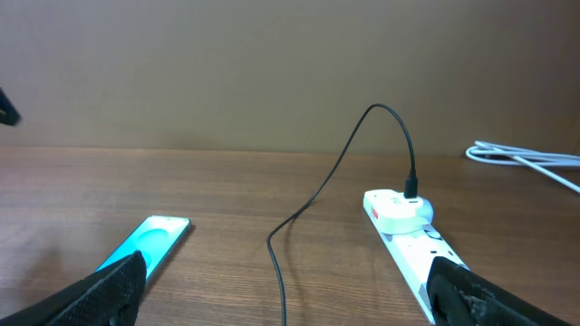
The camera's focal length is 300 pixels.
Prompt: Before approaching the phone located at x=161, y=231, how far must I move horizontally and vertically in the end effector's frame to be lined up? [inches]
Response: 6.7 in to the left, then 6.9 in down

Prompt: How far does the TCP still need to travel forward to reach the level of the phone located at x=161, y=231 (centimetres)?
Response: Approx. 24.5 cm

